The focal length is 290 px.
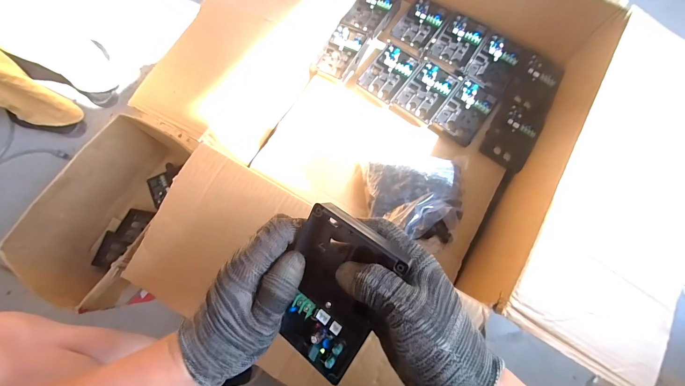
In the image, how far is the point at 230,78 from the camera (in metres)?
0.47

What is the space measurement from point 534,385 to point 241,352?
29.22 inches

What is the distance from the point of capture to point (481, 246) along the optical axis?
1.756 feet

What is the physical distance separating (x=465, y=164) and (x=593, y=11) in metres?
0.34

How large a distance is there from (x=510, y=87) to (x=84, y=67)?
3.467 ft

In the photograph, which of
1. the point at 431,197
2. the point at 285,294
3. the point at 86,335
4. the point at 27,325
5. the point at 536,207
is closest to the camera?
the point at 285,294

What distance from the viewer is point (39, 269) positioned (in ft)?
2.00

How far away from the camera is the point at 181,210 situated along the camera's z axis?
1.362 feet

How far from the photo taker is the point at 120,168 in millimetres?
699

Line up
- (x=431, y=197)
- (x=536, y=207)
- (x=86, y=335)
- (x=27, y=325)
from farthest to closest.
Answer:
(x=431, y=197), (x=536, y=207), (x=86, y=335), (x=27, y=325)

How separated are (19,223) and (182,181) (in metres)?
0.43

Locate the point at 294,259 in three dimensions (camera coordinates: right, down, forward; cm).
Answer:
(-3.9, 5.4, 23.5)

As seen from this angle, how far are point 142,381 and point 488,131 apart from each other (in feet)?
2.10

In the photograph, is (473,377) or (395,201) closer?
(473,377)

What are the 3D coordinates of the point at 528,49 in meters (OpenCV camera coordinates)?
(0.382, -0.294, 0.598)

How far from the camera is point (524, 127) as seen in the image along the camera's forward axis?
1.913ft

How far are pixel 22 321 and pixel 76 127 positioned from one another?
27.93 inches

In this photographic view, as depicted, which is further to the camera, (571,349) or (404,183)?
(404,183)

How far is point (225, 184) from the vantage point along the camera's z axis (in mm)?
411

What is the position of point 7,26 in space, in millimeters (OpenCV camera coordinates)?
(-696, -346, 608)

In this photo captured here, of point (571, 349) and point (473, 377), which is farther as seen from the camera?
point (571, 349)

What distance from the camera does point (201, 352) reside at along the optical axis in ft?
0.72

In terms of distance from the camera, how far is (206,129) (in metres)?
0.44
